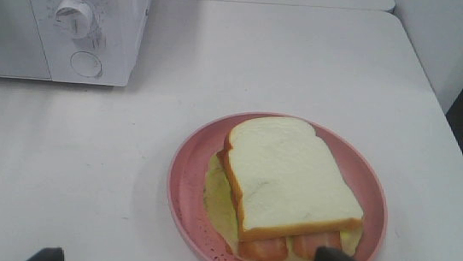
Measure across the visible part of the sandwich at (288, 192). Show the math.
Actual size ≈ 12.6 cm
Edges: (218, 231), (337, 166)
Size in pixels = √((337 − 218)² + (231 − 166)²) = 136 px
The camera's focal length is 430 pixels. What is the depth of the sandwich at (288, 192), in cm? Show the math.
Depth = focal length × actual size ÷ size in pixels = 430 × 12.6 ÷ 136 = 39.8 cm
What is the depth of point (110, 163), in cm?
46.5
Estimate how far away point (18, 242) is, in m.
0.401
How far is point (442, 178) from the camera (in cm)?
46.8
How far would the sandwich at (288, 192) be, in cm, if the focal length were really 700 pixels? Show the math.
Depth = focal length × actual size ÷ size in pixels = 700 × 12.6 ÷ 136 = 64.9 cm
